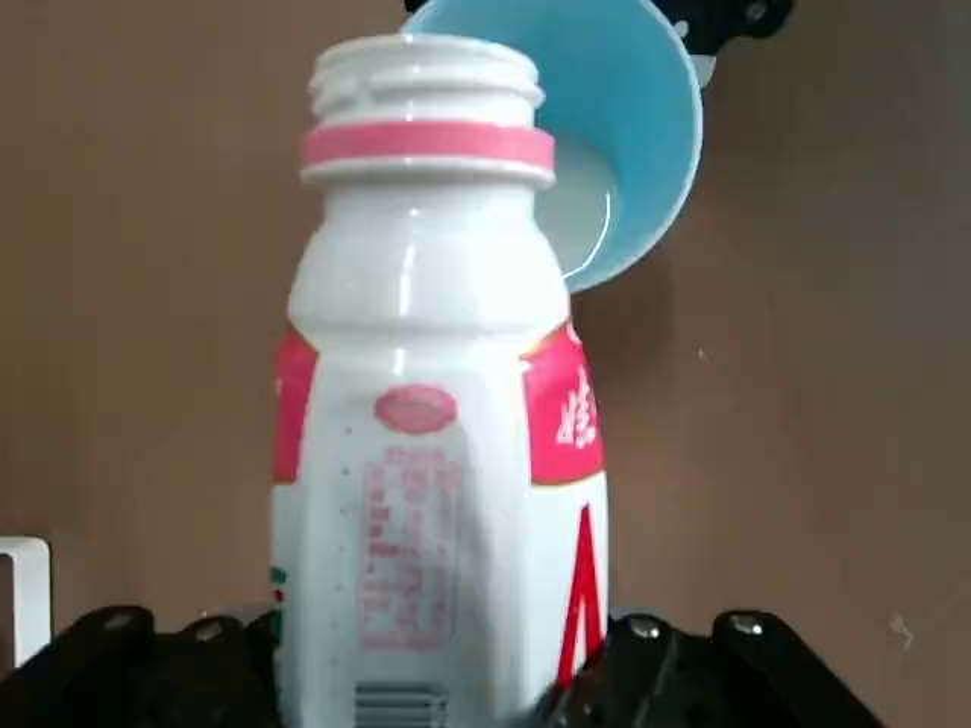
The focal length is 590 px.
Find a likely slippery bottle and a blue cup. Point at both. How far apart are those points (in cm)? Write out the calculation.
Likely slippery bottle: at (440, 499), depth ~ 8.4 cm
Blue cup: at (618, 79), depth ~ 16.1 cm
Gap across the image ~ 10.7 cm
Depth gap = 16.1 - 8.4 = 7.7 cm
Total distance = sqrt(gap across the image**2 + depth gap**2) = sqrt(10.7**2 + 7.7**2) = 13.2 cm
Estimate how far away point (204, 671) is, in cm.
9.2
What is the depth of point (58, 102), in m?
0.231
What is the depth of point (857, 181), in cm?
20.6
